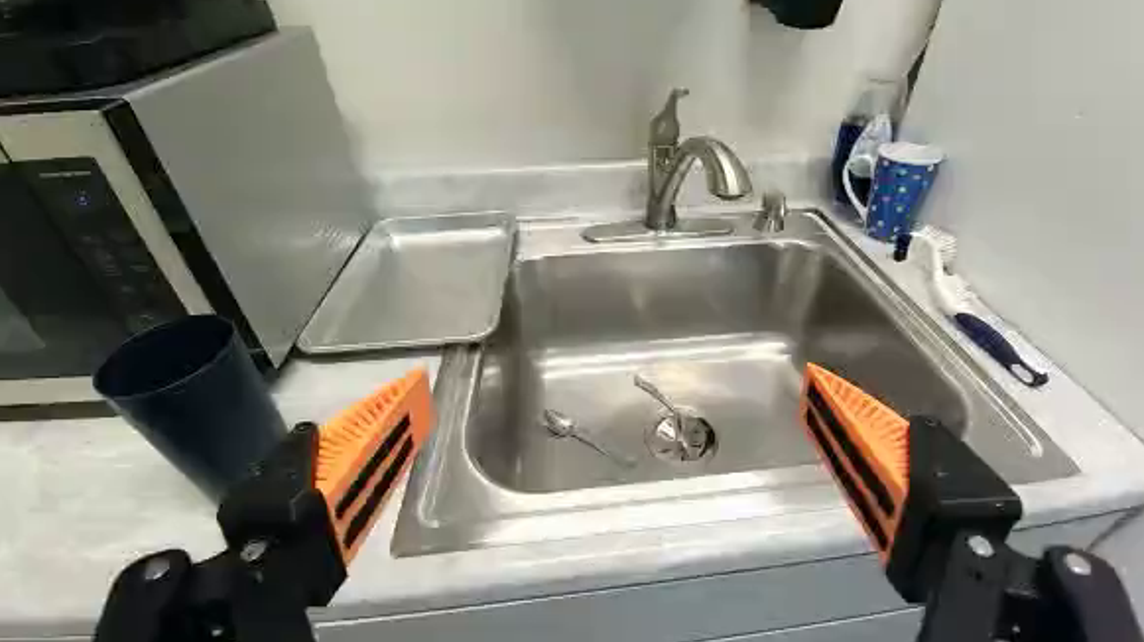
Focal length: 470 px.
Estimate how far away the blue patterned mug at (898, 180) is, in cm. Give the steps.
Physical size ≈ 12.3 cm
Endpoints: (880, 147), (917, 214)
Apparent size = √((917 − 880)² + (214 − 147)²) = 77 px
Depth = focal length × physical size ÷ apparent size = 470 × 12.3 ÷ 77 = 75.1 cm
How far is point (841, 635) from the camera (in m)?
0.534
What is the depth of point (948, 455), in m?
0.123
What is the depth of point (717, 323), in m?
0.849
